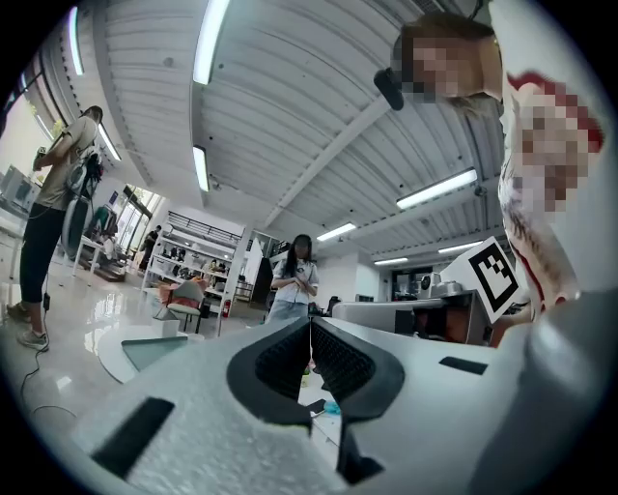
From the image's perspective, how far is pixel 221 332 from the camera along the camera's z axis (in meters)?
2.198

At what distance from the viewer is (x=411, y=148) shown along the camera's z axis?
59.33 inches

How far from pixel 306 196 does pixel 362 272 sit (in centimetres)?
351.2

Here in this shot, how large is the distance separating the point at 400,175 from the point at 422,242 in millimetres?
2888

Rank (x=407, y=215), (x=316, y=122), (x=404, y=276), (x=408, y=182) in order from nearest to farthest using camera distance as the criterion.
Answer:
(x=316, y=122) < (x=408, y=182) < (x=407, y=215) < (x=404, y=276)

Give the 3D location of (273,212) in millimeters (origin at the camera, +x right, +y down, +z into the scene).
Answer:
(-928, -888, 3634)

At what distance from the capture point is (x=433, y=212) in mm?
2402

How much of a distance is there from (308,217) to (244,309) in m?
3.864

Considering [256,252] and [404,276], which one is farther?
[256,252]

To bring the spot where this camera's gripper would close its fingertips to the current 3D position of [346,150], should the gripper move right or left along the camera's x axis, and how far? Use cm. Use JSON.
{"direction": "right", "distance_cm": 50.4}

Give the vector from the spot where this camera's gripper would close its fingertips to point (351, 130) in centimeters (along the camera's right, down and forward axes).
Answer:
(47.8, -143.7, 131.4)

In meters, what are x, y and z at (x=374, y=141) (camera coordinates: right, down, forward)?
(0.845, -1.384, 1.586)

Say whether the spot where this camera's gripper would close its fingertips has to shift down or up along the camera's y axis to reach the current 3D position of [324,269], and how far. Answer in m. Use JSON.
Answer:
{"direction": "down", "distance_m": 0.878}

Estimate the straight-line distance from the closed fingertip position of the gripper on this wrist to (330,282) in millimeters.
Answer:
5676

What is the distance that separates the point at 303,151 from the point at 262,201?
1.800 meters

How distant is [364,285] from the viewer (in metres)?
5.009

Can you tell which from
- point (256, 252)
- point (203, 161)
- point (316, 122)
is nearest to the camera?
point (316, 122)

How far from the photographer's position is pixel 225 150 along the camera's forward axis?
2.005m

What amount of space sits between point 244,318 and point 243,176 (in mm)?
3559

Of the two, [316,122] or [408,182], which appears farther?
[408,182]

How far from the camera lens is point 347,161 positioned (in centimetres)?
199.8

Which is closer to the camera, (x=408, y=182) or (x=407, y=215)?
(x=408, y=182)

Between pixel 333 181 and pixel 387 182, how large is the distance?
934 mm

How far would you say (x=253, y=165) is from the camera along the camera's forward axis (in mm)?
2326

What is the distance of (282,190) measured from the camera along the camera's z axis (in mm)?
2910

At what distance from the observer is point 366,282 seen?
507.9 centimetres

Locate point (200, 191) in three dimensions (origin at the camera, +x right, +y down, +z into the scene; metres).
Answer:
(-2.710, -1.360, 2.994)
